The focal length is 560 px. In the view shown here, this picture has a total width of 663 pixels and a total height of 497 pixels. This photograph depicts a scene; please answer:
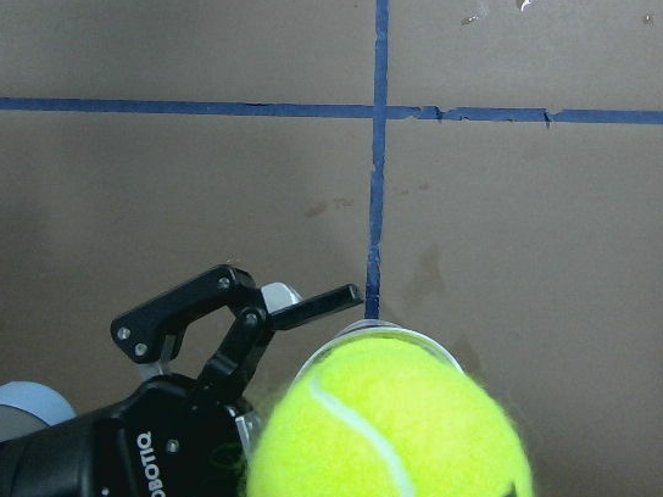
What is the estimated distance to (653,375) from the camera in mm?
407

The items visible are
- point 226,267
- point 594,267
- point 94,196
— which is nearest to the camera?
point 226,267

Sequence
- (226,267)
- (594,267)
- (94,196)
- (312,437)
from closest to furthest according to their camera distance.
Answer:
(312,437), (226,267), (594,267), (94,196)

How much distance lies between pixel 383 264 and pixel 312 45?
0.182 m

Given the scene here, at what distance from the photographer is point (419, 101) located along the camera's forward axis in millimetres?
432

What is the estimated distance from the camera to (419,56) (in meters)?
0.434

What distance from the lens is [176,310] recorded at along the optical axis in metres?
0.227

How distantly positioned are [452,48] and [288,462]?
0.384m

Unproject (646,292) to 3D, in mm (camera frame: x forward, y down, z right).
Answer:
(411, 32, 230)

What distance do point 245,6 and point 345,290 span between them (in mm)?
308

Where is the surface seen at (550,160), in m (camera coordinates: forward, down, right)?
(0.422, -0.067, 0.165)

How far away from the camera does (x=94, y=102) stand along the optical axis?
451mm

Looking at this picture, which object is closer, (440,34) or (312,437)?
(312,437)

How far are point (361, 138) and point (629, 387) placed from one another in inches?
10.57

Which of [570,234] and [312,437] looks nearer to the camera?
[312,437]

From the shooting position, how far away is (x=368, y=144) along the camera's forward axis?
1.421 feet

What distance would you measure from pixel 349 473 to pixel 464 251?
32.2 centimetres

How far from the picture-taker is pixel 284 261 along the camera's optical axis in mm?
432

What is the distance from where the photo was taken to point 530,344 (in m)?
0.415

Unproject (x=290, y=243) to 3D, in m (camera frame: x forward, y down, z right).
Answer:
(0.433, -0.004, -0.031)

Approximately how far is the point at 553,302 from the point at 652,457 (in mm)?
128

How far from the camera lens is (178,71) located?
44.8 centimetres

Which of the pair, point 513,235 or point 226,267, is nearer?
point 226,267
